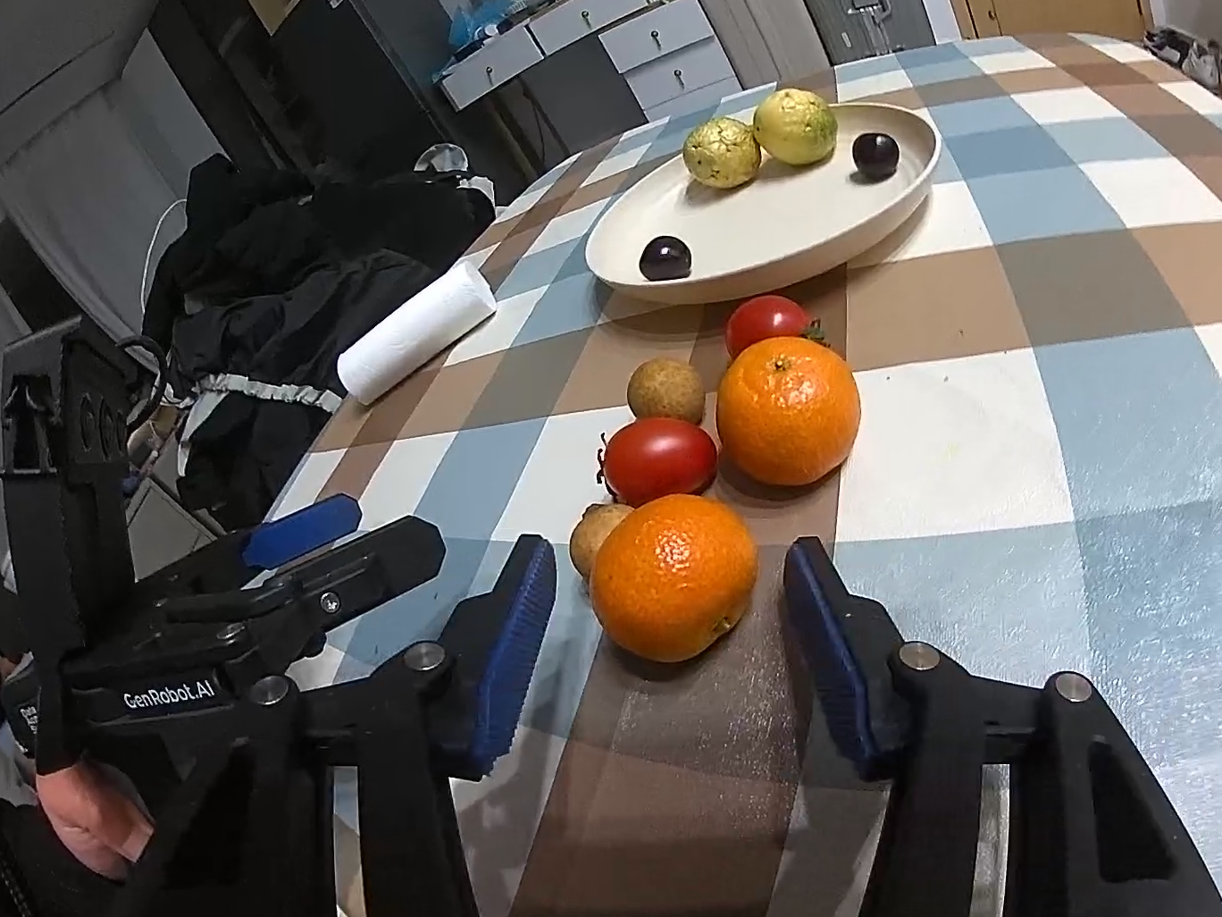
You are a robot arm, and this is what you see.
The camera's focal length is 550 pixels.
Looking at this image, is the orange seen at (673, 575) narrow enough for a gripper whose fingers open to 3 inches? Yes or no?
yes
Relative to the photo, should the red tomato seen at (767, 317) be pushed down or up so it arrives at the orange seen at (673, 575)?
down
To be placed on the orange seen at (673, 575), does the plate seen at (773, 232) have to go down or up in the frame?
down
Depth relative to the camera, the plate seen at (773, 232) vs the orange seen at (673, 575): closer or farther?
farther
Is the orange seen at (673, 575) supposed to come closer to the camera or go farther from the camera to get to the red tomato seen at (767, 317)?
farther
